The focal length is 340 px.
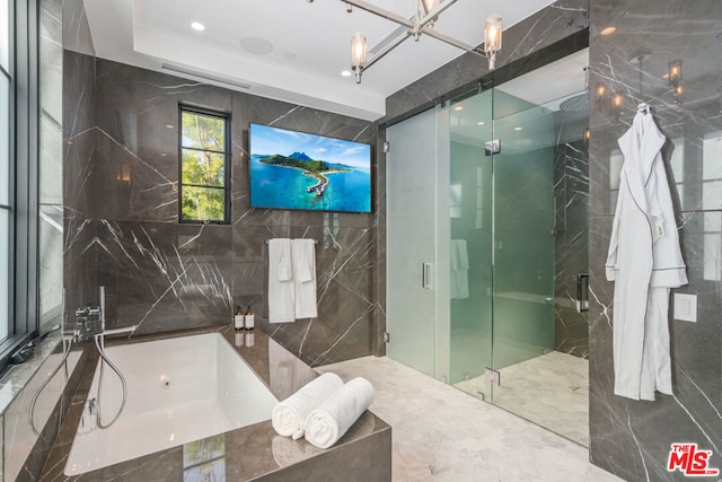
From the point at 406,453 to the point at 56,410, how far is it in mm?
1762

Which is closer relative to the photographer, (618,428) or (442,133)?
(618,428)

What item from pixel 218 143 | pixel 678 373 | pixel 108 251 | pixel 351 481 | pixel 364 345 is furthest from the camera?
pixel 364 345

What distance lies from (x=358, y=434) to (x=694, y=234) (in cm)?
177

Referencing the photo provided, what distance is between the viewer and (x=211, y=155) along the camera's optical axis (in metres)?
2.89

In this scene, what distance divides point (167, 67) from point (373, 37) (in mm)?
1553

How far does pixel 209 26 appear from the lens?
234 cm

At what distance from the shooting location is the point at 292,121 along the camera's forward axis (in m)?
3.17

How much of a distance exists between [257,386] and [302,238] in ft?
5.22

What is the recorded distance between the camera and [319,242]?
335 cm

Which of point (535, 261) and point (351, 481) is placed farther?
point (535, 261)

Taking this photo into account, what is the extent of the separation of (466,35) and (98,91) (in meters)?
2.67

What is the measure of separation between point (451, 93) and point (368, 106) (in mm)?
872

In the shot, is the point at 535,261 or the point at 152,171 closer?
the point at 152,171

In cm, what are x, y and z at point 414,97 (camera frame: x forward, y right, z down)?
(318, 50, -135)

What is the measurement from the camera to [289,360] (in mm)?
2117

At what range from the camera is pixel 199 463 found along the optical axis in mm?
1144

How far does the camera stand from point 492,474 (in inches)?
73.4

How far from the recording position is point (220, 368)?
8.48 ft

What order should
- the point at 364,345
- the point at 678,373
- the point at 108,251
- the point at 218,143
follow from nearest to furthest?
1. the point at 678,373
2. the point at 108,251
3. the point at 218,143
4. the point at 364,345

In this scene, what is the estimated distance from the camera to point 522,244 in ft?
9.84

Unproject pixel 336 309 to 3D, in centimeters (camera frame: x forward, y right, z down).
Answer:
(346, -25, 71)

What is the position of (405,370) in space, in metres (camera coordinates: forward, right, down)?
(3.35, 0.44, 1.29)
